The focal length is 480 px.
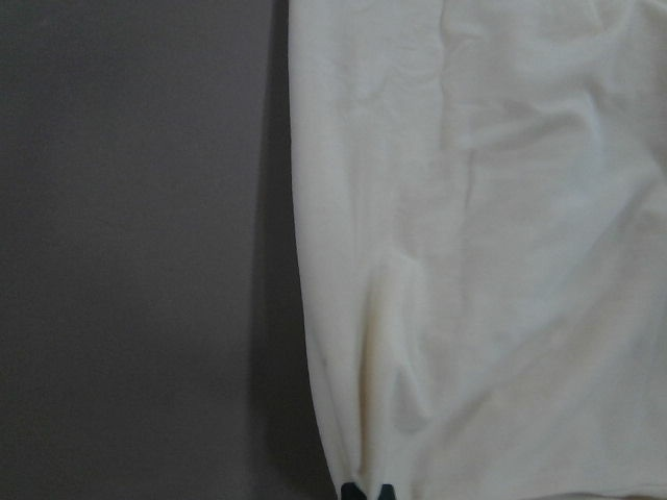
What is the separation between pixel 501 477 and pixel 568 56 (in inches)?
7.87

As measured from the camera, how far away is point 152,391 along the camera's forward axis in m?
0.176

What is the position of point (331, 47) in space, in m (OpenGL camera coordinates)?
(-0.001, 0.090, -0.211)

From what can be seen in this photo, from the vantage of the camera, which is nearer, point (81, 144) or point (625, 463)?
point (81, 144)

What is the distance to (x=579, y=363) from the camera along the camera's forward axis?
0.216m

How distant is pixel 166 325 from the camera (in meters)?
0.180

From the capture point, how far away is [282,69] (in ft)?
0.675

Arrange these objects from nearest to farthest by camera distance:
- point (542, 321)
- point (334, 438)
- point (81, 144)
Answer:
1. point (334, 438)
2. point (81, 144)
3. point (542, 321)

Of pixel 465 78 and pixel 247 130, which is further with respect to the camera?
pixel 465 78

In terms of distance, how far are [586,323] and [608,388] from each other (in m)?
0.030

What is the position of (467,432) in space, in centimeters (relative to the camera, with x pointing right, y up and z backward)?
(5.4, -7.3, -19.6)

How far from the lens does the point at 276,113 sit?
0.665 feet

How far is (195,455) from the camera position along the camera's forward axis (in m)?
0.177

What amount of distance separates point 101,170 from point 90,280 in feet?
0.137

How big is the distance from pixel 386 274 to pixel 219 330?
6.9 centimetres

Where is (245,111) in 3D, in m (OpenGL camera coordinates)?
(-0.036, 0.058, -0.199)

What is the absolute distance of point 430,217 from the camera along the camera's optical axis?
0.691 ft

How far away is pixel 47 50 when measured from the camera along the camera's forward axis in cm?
18.4

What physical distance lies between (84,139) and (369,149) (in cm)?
11.2

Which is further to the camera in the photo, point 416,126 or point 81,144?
point 416,126

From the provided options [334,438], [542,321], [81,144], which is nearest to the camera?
[334,438]

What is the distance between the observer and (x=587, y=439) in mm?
212

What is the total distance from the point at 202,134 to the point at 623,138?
0.669 ft
